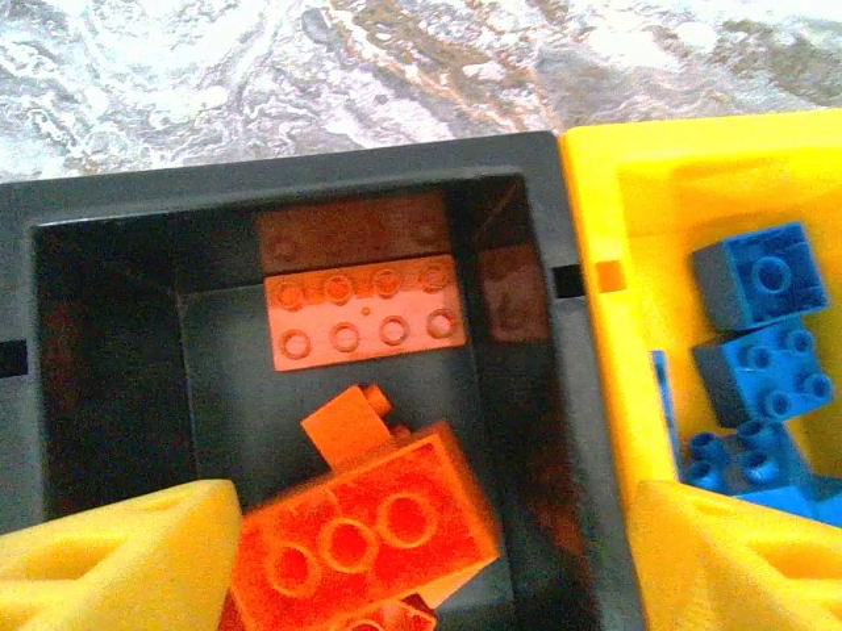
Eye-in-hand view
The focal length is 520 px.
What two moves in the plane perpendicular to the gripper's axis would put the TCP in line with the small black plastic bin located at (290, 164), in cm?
The in-plane displacement from the gripper axis to the small black plastic bin located at (290, 164) amounts to 3.1 centimeters to the left and 5.4 centimeters up.
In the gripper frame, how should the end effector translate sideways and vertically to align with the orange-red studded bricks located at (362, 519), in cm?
Shift 1.7 centimeters to the left and 2.6 centimeters down.
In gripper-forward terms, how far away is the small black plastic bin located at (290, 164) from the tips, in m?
Roughly 0.042 meters ahead of the tips.
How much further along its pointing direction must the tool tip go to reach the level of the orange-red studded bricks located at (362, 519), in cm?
Estimated 2.2 centimeters.
